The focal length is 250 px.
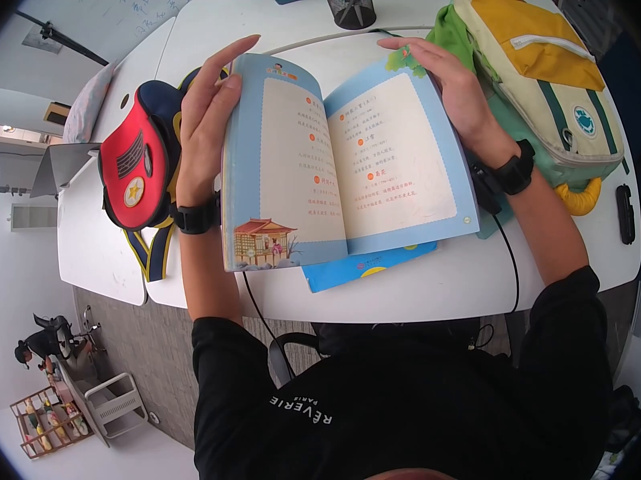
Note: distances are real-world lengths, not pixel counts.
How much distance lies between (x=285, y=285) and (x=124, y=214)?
35.4 centimetres

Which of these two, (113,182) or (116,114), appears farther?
(116,114)

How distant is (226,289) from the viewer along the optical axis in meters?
0.32

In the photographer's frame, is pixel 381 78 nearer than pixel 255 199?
No

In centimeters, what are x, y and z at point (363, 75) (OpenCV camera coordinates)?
(5.0, -18.8, 23.3)

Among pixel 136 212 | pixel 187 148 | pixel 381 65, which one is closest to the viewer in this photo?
pixel 187 148

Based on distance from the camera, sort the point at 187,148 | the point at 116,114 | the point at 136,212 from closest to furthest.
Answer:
1. the point at 187,148
2. the point at 136,212
3. the point at 116,114

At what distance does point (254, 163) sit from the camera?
191 mm

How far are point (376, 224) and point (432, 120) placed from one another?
0.419 feet

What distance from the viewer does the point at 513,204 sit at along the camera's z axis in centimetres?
21.3

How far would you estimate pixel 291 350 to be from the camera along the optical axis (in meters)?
1.23

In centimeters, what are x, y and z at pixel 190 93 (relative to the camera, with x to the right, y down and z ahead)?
(-11.0, -12.5, 16.0)

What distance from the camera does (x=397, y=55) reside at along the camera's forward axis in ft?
0.65

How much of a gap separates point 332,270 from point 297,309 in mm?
98

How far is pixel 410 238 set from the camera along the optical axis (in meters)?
0.25

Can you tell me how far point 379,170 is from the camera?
24.9 cm

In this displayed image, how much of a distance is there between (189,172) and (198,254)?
11.2cm

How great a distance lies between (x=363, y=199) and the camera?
0.879 ft

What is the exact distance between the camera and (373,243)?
27.9 centimetres

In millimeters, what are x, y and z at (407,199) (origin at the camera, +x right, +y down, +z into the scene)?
(89, -41, 237)

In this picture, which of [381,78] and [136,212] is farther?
[136,212]

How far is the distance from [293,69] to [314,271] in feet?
0.82

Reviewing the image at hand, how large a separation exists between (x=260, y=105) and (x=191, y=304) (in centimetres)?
27.7
